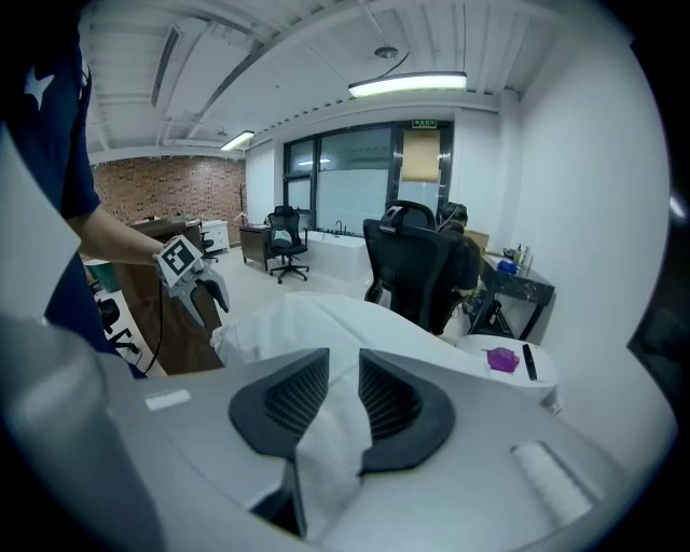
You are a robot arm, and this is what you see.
the point at (256,140) camera depth: 303 centimetres
the point at (292,123) depth estimate: 249 centimetres
the point at (354,163) z-depth: 266 centimetres
